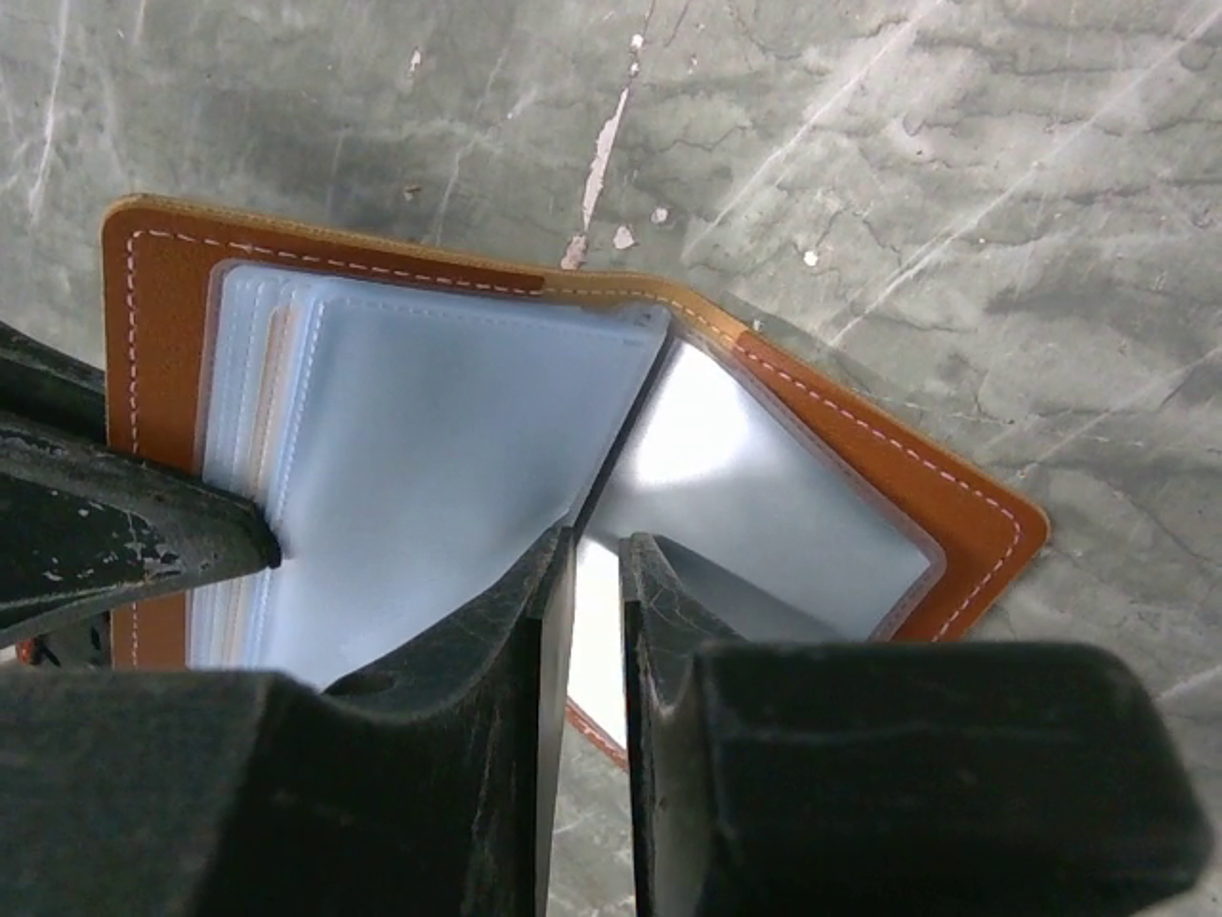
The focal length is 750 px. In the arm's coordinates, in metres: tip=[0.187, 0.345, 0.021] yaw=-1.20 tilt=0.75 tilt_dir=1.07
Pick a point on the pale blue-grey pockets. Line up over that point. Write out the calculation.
Pale blue-grey pockets: at (442, 461)
Where the gripper would land: (626, 526)
Error right in the image ≈ -0.028 m
Error up in the image ≈ 0.015 m
Image right, in the arm's axes = (cos(yaw), sin(yaw)) = (cos(-1.20), sin(-1.20)) = (0.362, -0.932)
Image up, in the arm's axes = (-sin(yaw), cos(yaw)) = (0.932, 0.362)
Move = error right · image right + error up · image up = -0.028 · (0.362, -0.932) + 0.015 · (0.932, 0.362) = (0.004, 0.032) m
Target = tip + move = (0.187, 0.345) + (0.004, 0.032) = (0.191, 0.377) m
Length of the move = √(0.004² + 0.032²) = 0.032 m
Already lined up (within 0.02 m)? 0.032 ≥ 0.02, so no
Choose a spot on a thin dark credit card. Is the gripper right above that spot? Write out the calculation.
Thin dark credit card: at (625, 426)
Where the gripper would land: (626, 526)
Error right in the image ≈ 0.000 m
Error up in the image ≈ 0.022 m
Image right, in the arm's axes = (cos(yaw), sin(yaw)) = (cos(-1.20), sin(-1.20)) = (0.362, -0.932)
Image up, in the arm's axes = (-sin(yaw), cos(yaw)) = (0.932, 0.362)
Move = error right · image right + error up · image up = 0.000 · (0.362, -0.932) + 0.022 · (0.932, 0.362) = (0.021, 0.008) m
Target = tip + move = (0.187, 0.345) + (0.021, 0.008) = (0.208, 0.353) m
Length of the move = √(0.021² + 0.008²) = 0.022 m
Lined up (within 0.02 m)? 0.022 ≥ 0.02, so no
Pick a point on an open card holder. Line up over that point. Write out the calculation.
Open card holder: at (174, 308)
Where the gripper would land: (626, 526)
Error right in the image ≈ -0.057 m
Error up in the image ≈ 0.047 m
Image right, in the arm's axes = (cos(yaw), sin(yaw)) = (cos(-1.20), sin(-1.20)) = (0.362, -0.932)
Image up, in the arm's axes = (-sin(yaw), cos(yaw)) = (0.932, 0.362)
Move = error right · image right + error up · image up = -0.057 · (0.362, -0.932) + 0.047 · (0.932, 0.362) = (0.023, 0.070) m
Target = tip + move = (0.187, 0.345) + (0.023, 0.070) = (0.210, 0.415) m
Length of the move = √(0.023² + 0.070²) = 0.074 m
Already lined up (within 0.02 m)? 0.074 ≥ 0.02, so no
